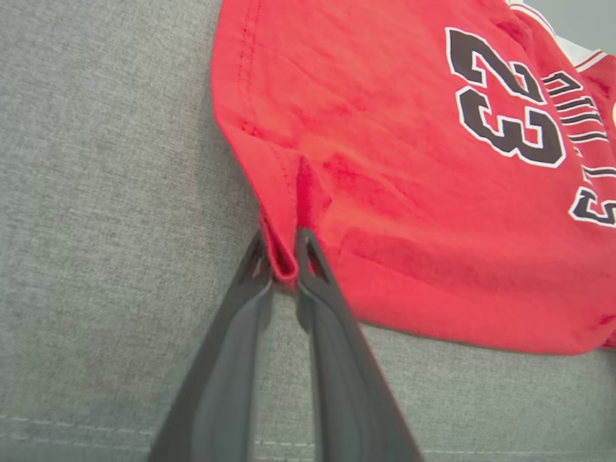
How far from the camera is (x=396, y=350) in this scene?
0.448 feet

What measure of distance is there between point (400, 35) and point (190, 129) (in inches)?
5.57

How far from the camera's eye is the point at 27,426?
0.086m

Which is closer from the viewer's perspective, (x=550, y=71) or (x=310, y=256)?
(x=310, y=256)

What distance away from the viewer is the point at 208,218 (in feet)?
0.355

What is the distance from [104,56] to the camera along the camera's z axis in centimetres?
10.3

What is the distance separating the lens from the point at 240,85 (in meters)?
0.120

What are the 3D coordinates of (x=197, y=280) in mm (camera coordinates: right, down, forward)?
(-37, 17, 104)

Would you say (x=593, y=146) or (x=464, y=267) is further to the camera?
(x=593, y=146)

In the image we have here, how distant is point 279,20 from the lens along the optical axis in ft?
0.463

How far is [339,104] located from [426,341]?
0.370 ft

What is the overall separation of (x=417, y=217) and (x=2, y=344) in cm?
15.9

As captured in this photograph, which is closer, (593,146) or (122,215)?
(122,215)

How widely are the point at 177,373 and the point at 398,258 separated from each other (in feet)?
0.315

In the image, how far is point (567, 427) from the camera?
186mm

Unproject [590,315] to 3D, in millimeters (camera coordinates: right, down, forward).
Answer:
(160, 48, 189)

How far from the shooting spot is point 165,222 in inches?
4.01

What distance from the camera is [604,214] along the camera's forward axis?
0.205m

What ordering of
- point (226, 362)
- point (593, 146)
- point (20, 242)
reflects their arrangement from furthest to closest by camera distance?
point (593, 146) > point (20, 242) > point (226, 362)

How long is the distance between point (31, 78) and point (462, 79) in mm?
216

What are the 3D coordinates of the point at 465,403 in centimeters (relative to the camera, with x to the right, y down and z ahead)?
(7.2, 7.9, 15.2)

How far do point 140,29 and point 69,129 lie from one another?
0.051 m

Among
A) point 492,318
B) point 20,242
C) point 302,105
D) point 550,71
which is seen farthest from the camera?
point 550,71
